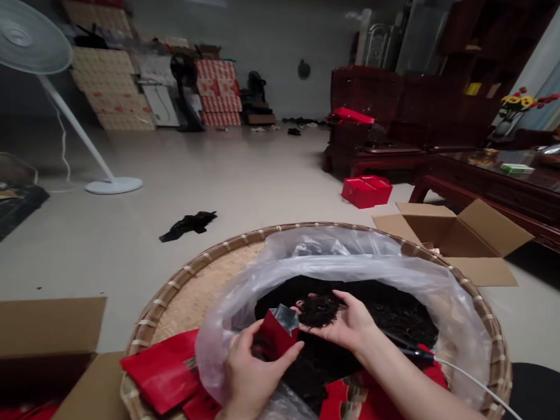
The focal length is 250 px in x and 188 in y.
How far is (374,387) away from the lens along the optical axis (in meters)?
0.312

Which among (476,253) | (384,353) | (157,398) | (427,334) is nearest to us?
(384,353)

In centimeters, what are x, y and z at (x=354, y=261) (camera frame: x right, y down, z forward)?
(13.8, 12.6, 43.5)

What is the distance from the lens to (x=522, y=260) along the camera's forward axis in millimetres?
1108

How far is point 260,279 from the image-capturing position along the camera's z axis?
15.74 inches

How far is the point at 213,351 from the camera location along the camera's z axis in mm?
352

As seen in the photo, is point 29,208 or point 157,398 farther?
point 29,208

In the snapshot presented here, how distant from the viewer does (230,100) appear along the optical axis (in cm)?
481.5

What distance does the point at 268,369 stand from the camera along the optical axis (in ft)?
0.945

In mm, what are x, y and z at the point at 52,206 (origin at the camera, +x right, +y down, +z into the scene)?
(-1467, -8, 1981)

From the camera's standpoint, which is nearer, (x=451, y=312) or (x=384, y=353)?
(x=384, y=353)

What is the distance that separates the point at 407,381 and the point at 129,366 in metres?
0.414

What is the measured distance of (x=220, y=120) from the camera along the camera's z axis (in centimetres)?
496.3

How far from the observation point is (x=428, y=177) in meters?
1.581

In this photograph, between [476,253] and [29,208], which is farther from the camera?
[29,208]

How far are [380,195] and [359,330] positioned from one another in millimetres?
1605

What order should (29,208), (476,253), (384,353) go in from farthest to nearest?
(29,208) > (476,253) > (384,353)

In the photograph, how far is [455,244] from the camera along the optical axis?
3.668 feet

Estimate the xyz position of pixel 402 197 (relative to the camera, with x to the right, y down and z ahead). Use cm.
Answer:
(93.6, -13.5, 178.5)

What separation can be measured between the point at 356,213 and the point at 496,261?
0.974 metres

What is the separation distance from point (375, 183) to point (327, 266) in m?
1.575

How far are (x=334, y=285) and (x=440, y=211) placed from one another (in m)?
1.063

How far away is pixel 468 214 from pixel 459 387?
1.017 meters
